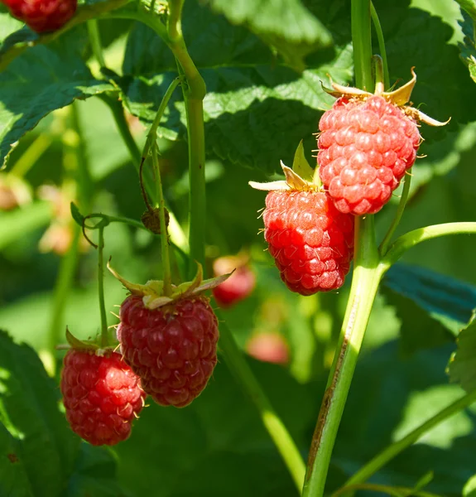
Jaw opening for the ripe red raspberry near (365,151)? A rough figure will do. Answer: Around 18 mm, I'd say.
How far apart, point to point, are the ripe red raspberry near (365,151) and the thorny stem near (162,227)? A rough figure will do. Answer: Around 40 mm.
